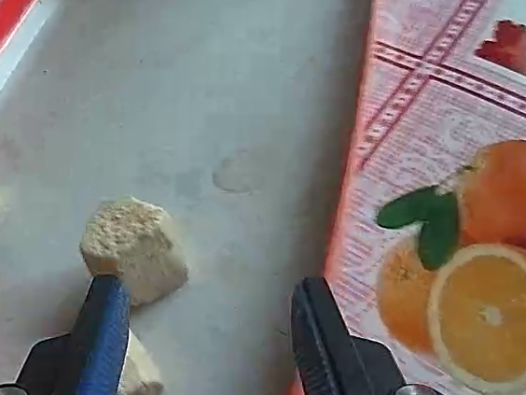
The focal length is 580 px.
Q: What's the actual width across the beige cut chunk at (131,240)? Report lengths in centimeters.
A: 3.1 cm
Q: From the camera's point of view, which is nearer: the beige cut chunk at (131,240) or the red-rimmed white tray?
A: The beige cut chunk
